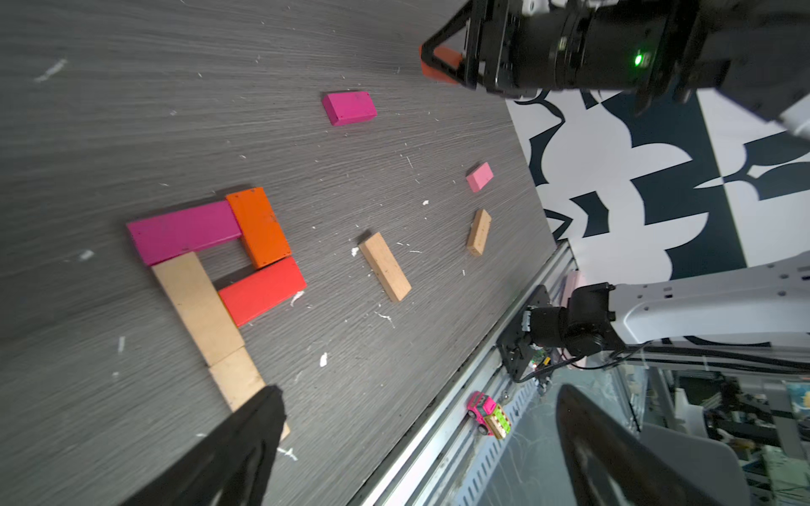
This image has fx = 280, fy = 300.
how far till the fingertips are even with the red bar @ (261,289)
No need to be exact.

13 centimeters from the fingertips.

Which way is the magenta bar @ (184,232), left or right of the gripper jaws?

Left, that's it.

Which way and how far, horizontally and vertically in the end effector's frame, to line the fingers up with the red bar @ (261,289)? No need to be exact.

Move the gripper 12 centimeters left and 5 centimeters down.

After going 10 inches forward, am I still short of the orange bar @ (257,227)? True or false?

false

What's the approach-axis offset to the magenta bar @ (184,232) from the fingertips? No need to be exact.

Around 12 centimeters to go.

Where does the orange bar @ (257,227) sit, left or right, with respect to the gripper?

Pretty sure it's left.

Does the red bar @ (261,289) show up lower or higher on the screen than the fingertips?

In the picture, the red bar @ (261,289) appears higher than the fingertips.

